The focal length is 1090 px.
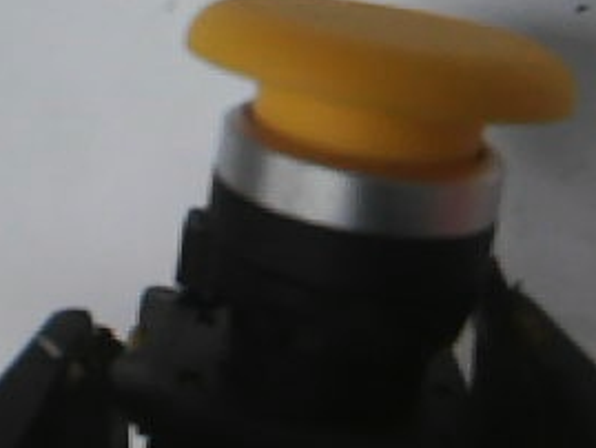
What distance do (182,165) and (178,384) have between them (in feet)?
0.30

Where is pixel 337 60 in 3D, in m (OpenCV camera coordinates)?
(0.004, -0.015, 0.098)

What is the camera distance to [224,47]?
0.339 feet

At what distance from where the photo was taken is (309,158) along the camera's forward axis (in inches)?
3.96

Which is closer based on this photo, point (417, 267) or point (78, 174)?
point (417, 267)

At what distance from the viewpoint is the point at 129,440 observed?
0.10m

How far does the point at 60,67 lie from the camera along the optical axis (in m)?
0.19

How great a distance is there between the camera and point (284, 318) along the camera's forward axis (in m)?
0.10

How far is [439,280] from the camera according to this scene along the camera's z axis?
104mm

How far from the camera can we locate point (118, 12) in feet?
0.62

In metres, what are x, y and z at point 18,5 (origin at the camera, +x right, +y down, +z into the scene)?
(-0.051, -0.039, 0.194)

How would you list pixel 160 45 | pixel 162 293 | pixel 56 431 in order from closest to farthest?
pixel 56 431 < pixel 162 293 < pixel 160 45

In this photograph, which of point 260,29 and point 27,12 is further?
point 27,12

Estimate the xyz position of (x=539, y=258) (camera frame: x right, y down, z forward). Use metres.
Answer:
(0.039, 0.005, 0.178)

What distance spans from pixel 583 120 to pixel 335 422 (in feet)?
0.28

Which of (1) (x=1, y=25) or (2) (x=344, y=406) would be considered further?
(1) (x=1, y=25)

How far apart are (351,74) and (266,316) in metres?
0.02

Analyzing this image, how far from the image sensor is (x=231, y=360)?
0.352ft

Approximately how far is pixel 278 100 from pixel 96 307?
107 mm

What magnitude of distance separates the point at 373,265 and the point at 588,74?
8.5cm

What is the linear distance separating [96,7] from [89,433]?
0.11 m

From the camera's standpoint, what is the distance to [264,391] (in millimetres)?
105

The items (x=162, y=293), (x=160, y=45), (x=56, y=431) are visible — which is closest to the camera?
(x=56, y=431)
